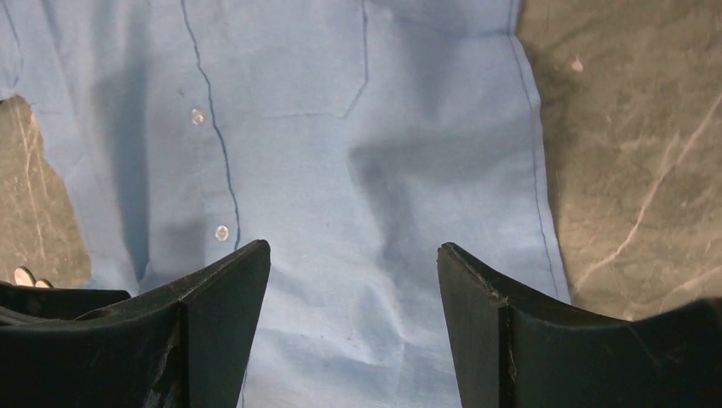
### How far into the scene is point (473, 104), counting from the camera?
The z-distance from the camera to point (473, 104) is 172 mm.

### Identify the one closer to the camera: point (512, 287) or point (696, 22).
Of point (512, 287) and point (696, 22), the lower depth value goes to point (512, 287).

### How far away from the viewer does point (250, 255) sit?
Relative to the camera, point (250, 255) sits at a depth of 126 mm.

